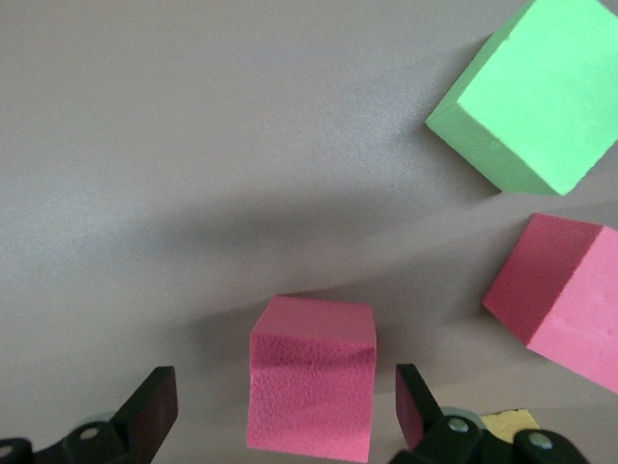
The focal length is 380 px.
Prompt: Which would a vertical shutter slit moving right-to-left across the frame expose first, the yellow block at 503,424 or the pink block at 312,362?
Options: the yellow block | the pink block
Response: the yellow block

Prompt: Slicing the image top to bottom at a point between the yellow block at 503,424 and the pink block at 312,362, would the yellow block at 503,424 be in the right or left half?
Options: left | right
Response: right

